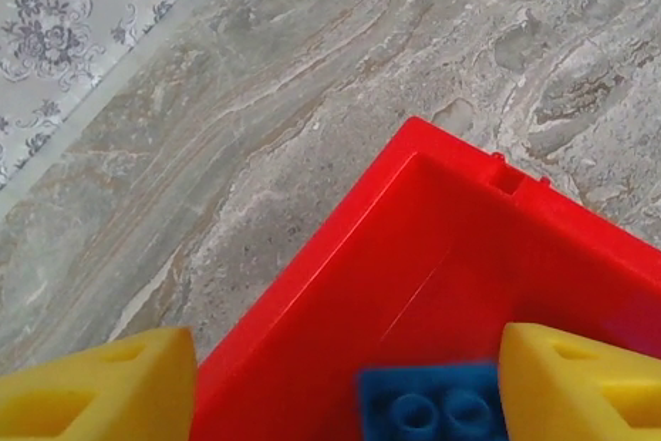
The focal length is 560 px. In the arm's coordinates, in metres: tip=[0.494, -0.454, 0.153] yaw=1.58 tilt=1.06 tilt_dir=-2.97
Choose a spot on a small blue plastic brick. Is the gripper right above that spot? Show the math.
Small blue plastic brick: pixel (432, 420)
Going straight down, the gripper lands at: (427, 426)
Offset right in the image ≈ 0.001 m
Offset up in the image ≈ 0.002 m
Image right, in the arm's axes = (cos(yaw), sin(yaw)) = (cos(1.58), sin(1.58)) = (-0.009, 1.000)
Image up, in the arm's axes = (-sin(yaw), cos(yaw)) = (-1.000, -0.009)
Move = offset right × image right + offset up × image up = 0.001 × (-0.009, 1.000) + 0.002 × (-1.000, -0.009) = (-0.002, 0.001) m
Goal = tip + move = (0.494, -0.454) + (-0.002, 0.001) = (0.492, -0.453) m
Length of the move = √((-0.002)² + 0.001²) = 0.002 m
Lined up (within 0.02 m)? 0.002 < 0.02, so yes
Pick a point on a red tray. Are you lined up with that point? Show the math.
Red tray: pixel (448, 246)
Going straight down, the gripper lands at: (427, 426)
Offset right in the image ≈ 0.011 m
Offset up in the image ≈ 0.061 m
Image right, in the arm's axes = (cos(yaw), sin(yaw)) = (cos(1.58), sin(1.58)) = (-0.009, 1.000)
Image up, in the arm's axes = (-sin(yaw), cos(yaw)) = (-1.000, -0.009)
Move = offset right × image right + offset up × image up = 0.011 × (-0.009, 1.000) + 0.061 × (-1.000, -0.009) = (-0.061, 0.010) m
Goal = tip + move = (0.494, -0.454) + (-0.061, 0.010) = (0.433, -0.444) m
Length of the move = √((-0.061)² + 0.010²) = 0.062 m
Lined up (within 0.02 m)? 0.062 ≥ 0.02, so no
